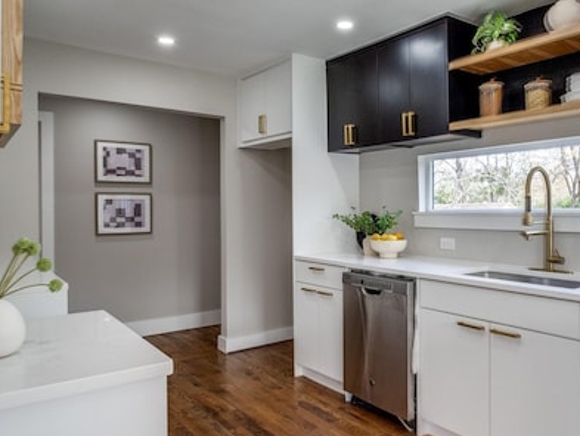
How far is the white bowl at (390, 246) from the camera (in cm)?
346.5
